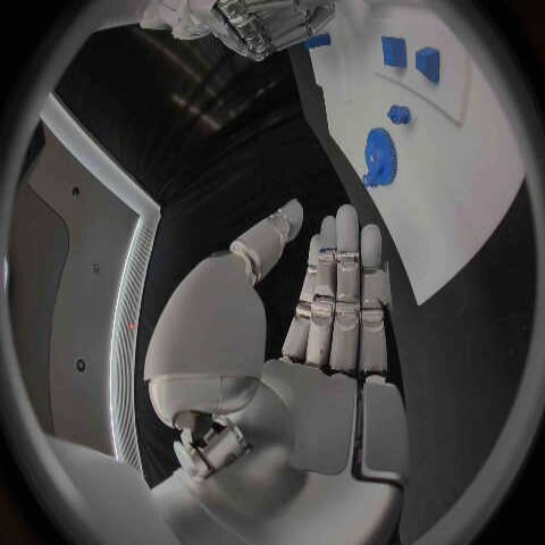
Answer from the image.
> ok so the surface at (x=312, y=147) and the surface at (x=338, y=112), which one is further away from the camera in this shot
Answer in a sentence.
The surface at (x=312, y=147) is farther.
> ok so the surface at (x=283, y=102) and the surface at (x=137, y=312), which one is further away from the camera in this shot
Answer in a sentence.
The surface at (x=137, y=312) is farther.
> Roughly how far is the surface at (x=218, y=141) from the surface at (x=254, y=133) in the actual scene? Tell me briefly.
Roughly 13.2 inches in a straight line.
